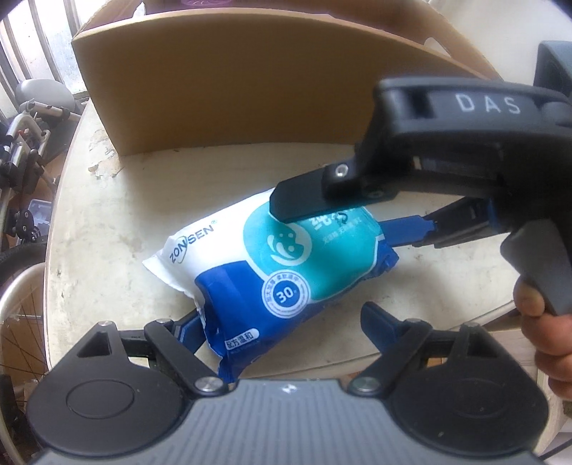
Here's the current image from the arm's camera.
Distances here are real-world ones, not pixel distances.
* **d(point (222,111), point (166,115)):** 4.2 centimeters.
* **distance between point (80,292) and point (159,199):** 9.5 centimeters.
* **point (222,111) observed depth:** 17.3 centimeters.
